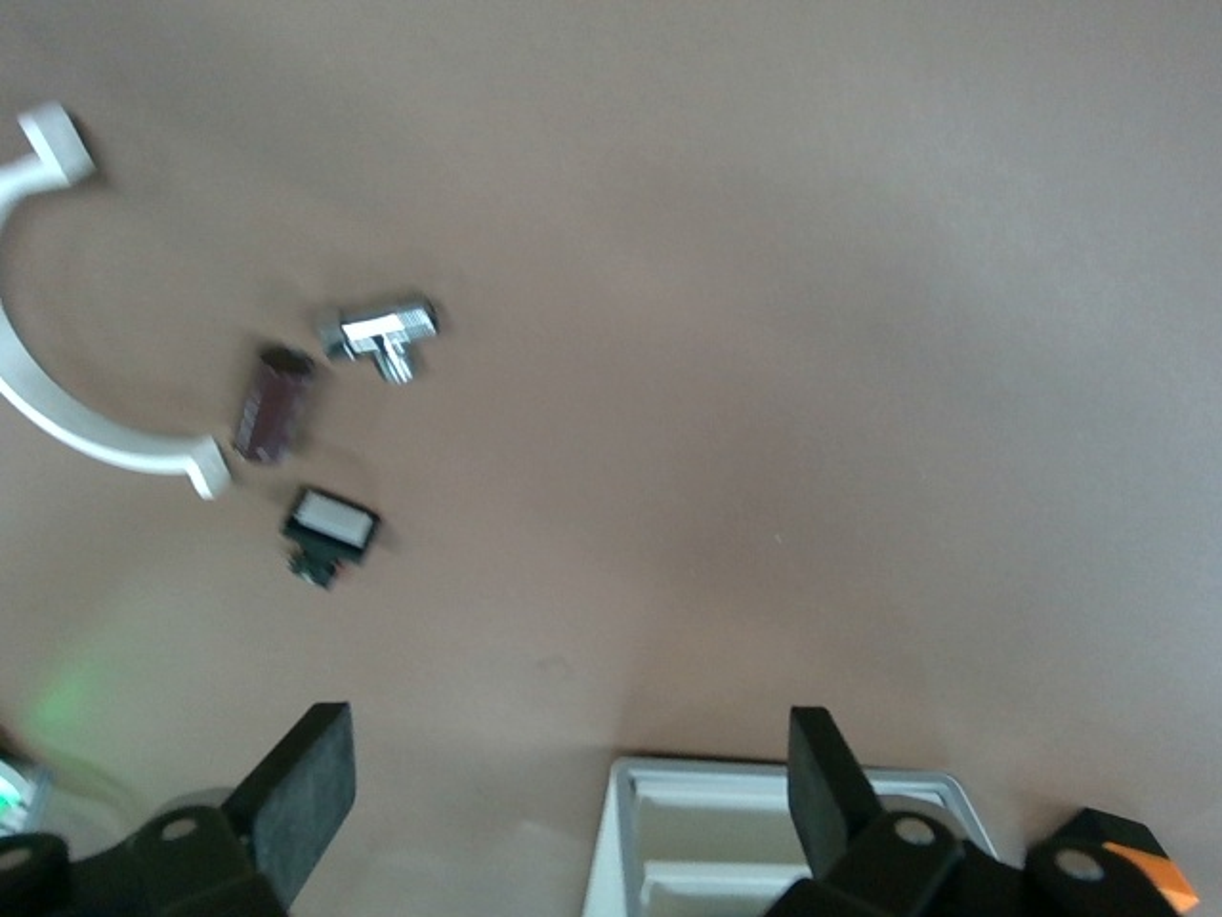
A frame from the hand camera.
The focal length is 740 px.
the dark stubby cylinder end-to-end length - 2.6 inches
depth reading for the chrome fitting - 14.9 inches
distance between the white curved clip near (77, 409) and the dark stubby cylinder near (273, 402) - 4.8 inches
